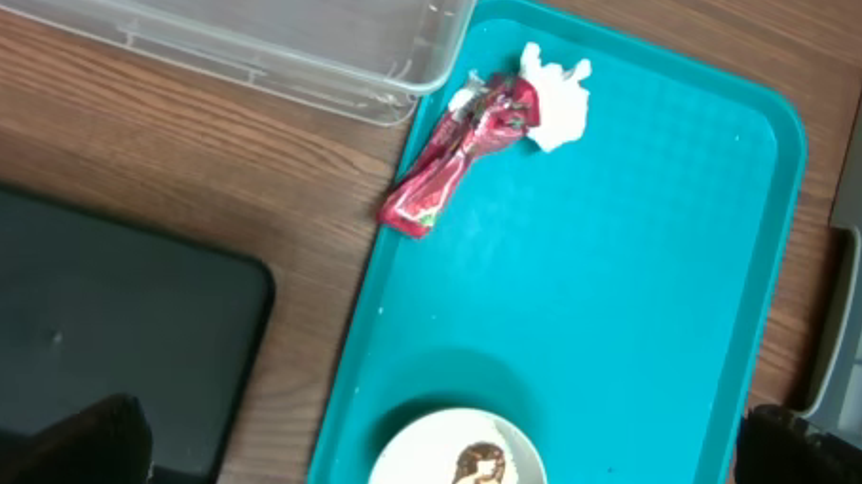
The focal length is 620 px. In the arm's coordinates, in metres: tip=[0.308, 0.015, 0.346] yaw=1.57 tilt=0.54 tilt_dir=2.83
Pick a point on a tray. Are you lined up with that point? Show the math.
Tray: pixel (568, 312)
Spot straight below the gripper: (355, 284)
Offset right in the image ≈ 0.159 m
Offset up in the image ≈ -0.022 m
Image right, in the arm's axes = (cos(yaw), sin(yaw)) = (cos(1.57), sin(1.57)) = (0.001, 1.000)
Image up, in the arm's axes = (-sin(yaw), cos(yaw)) = (-1.000, 0.001)
Move = offset right × image right + offset up × image up = 0.159 × (0.001, 1.000) + (-0.022) × (-1.000, 0.001) = (0.022, 0.159) m
New position = tip + move = (0.308, 0.015) + (0.022, 0.159) = (0.330, 0.174) m
Length of the move = √(0.022² + 0.159²) = 0.161 m
Lined up (within 0.02 m)? 0.161 ≥ 0.02, so no
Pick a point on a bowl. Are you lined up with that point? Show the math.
Bowl: pixel (412, 475)
Spot straight below the gripper: (355, 284)
Offset right in the image ≈ 0.040 m
Offset up in the image ≈ -0.132 m
Image right, in the arm's axes = (cos(yaw), sin(yaw)) = (cos(1.57), sin(1.57)) = (0.001, 1.000)
Image up, in the arm's axes = (-sin(yaw), cos(yaw)) = (-1.000, 0.001)
Move = offset right × image right + offset up × image up = 0.040 × (0.001, 1.000) + (-0.132) × (-1.000, 0.001) = (0.132, 0.040) m
New position = tip + move = (0.308, 0.015) + (0.132, 0.040) = (0.440, 0.055) m
Length of the move = √(0.132² + 0.040²) = 0.138 m
Lined up (within 0.02 m)? 0.138 ≥ 0.02, so no
